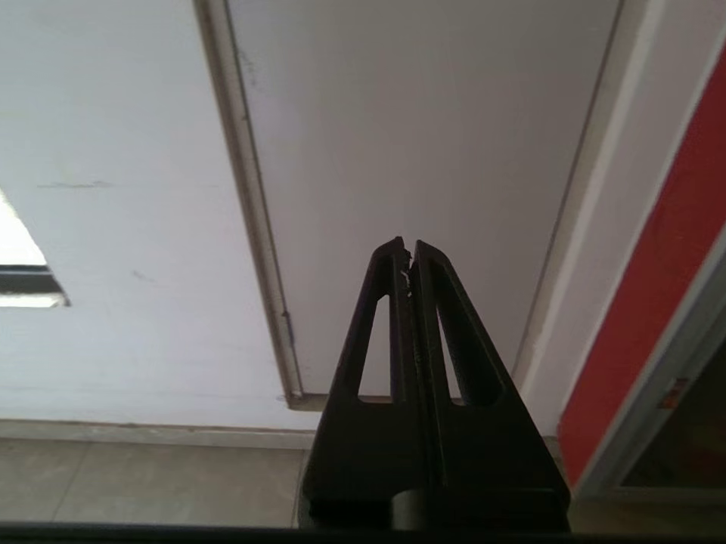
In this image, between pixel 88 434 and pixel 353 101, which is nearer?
pixel 353 101

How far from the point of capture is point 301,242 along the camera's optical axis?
908mm

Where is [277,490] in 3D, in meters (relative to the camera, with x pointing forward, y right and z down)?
(1.247, -0.216, 0.553)

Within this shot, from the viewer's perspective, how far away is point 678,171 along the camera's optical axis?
2.321 ft

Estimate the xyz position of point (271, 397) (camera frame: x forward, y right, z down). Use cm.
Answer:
(119.5, -21.8, 30.1)

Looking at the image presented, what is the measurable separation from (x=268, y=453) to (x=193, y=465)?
19.4 centimetres

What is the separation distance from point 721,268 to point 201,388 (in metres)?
1.051

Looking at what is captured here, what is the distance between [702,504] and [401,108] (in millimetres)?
1064

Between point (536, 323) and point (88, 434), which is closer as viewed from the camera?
point (536, 323)

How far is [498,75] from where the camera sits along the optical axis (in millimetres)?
691

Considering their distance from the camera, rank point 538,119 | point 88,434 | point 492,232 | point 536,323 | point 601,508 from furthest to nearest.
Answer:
point 88,434
point 601,508
point 536,323
point 492,232
point 538,119

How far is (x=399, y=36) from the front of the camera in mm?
665

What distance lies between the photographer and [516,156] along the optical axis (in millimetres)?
770

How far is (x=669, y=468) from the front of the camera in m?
0.973

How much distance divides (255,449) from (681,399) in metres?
1.000

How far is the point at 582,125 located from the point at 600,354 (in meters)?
0.450

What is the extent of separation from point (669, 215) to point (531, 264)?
24.5 centimetres

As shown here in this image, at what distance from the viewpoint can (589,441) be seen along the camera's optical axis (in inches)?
39.13

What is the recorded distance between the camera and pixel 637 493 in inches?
40.87

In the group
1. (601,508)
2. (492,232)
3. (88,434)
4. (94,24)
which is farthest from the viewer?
(88,434)

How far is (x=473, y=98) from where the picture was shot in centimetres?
71.4

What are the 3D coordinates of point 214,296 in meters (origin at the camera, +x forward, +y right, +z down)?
(0.972, -0.289, 0.047)
